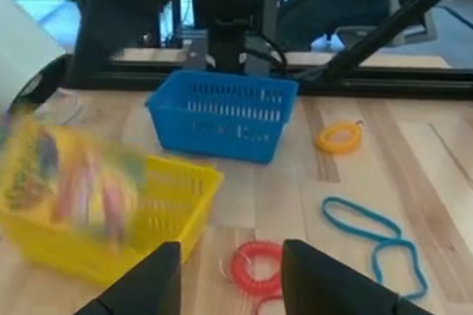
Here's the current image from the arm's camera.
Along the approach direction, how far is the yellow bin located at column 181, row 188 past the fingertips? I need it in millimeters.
262 millimeters
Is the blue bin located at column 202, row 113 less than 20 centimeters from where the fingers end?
No
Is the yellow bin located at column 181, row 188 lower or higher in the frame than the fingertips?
Higher
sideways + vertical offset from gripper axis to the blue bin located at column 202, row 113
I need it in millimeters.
Left 4 millimeters, down 41 millimeters
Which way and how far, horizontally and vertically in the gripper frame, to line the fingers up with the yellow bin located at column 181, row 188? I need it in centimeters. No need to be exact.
Left 2 centimeters, down 8 centimeters
